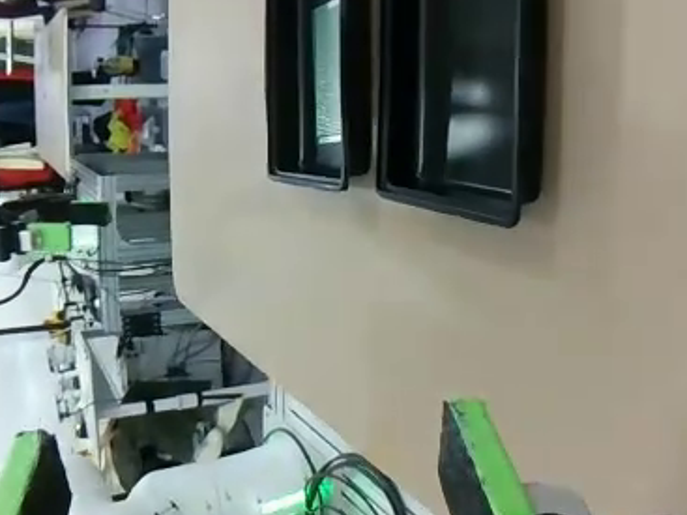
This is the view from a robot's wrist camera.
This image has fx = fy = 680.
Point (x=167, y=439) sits 285 cm from the camera.
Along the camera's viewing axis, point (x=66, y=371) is 248 cm out.
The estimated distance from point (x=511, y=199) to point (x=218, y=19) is 53 cm.
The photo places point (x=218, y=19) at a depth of 77 cm.
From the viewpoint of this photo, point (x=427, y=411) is 47 cm away.
